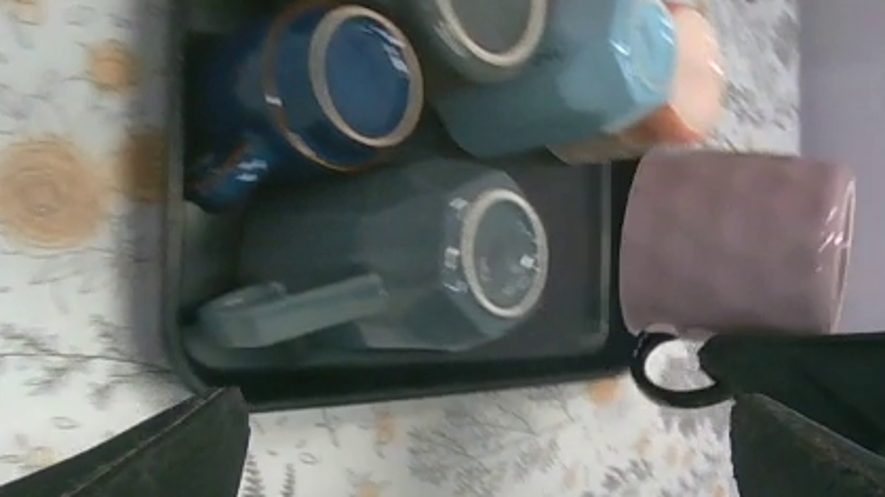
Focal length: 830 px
1. Of the two upright gridlines in a rule-of-thirds overlay, which one, left or right, is more distant from the dark blue mug at [306, 93]? Format: JSON
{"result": "right"}
2. Turning the photo upside down by spinning it 180 degrees, on which side would the dark blue mug at [306, 93] appear, right or left? Format: JSON
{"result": "right"}
